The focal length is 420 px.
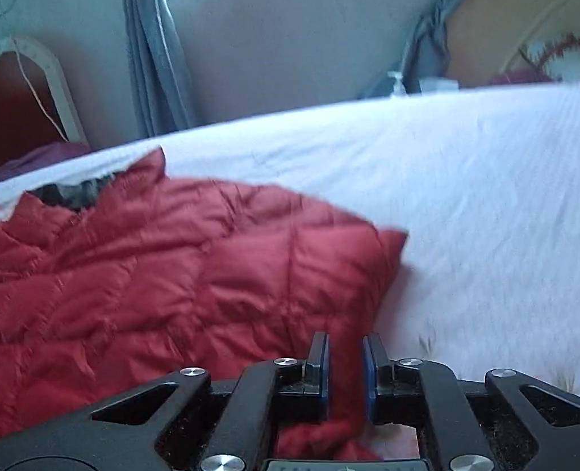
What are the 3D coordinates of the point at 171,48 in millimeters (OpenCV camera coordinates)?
(-350, -529, 1093)

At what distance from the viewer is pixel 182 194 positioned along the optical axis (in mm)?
334

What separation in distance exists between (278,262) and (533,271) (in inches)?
5.87

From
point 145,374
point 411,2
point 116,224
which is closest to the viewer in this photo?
point 145,374

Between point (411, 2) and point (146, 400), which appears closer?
point (146, 400)

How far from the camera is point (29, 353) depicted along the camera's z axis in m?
0.211

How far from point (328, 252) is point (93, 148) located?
1399 millimetres

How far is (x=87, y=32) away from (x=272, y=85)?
650 mm

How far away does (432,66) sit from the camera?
110.5cm

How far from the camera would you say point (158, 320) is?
21.4 centimetres

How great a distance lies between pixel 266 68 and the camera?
125.8cm

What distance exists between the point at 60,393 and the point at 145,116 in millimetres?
1152

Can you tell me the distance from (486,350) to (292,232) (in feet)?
0.438

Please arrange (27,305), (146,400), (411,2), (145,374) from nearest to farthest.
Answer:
(146,400), (145,374), (27,305), (411,2)

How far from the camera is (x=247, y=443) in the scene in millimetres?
64

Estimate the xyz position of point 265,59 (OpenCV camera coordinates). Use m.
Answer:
(-0.088, -0.546, 1.245)

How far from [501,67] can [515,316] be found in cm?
119.5

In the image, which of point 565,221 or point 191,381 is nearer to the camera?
point 191,381

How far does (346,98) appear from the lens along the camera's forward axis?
4.271 ft

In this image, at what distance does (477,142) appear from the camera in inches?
13.75

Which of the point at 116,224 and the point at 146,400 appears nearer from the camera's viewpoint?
the point at 146,400

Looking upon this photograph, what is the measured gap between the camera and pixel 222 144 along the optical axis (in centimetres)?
45.3

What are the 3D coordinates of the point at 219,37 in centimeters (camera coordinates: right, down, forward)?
(-23.3, -61.1, 120.3)
